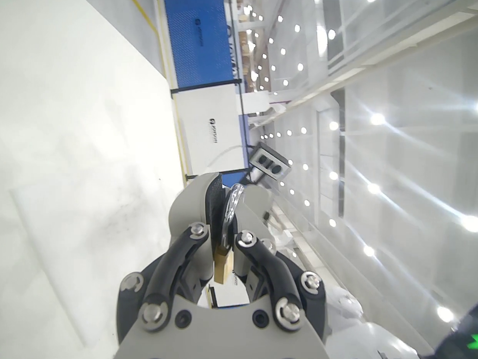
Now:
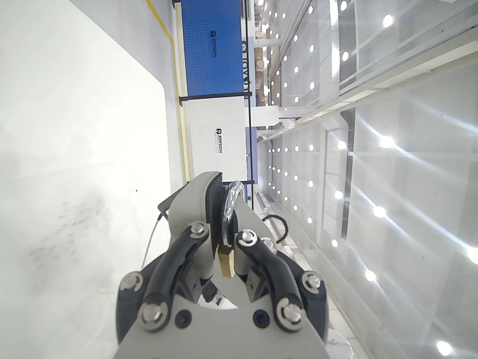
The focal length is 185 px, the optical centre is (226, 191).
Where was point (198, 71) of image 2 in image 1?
[186, 61]
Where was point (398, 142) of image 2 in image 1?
[388, 118]
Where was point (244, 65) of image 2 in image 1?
[231, 51]
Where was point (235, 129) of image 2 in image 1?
[228, 117]
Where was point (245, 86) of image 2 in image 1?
[234, 73]
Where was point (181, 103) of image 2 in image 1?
[172, 95]
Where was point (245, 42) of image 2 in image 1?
[230, 27]
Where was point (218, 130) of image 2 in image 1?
[211, 120]
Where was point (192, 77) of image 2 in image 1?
[180, 68]
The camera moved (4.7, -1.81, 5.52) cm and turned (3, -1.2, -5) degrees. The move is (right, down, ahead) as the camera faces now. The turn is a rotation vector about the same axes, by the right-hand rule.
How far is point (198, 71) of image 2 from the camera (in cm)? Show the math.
Same point in image 1: (186, 61)
Lens distortion: small
Corrected for the turn = (186, 61) rotated by (-3, 1.2, 5) degrees = (202, 73)
Disparity in x = 202 − 198 = 4 px, too small to triangulate
Depth ≈ 278.0 cm
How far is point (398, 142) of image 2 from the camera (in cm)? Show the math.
Same point in image 1: (388, 118)
Lens distortion: too large to triangulate
Depth ≈ 468.7 cm
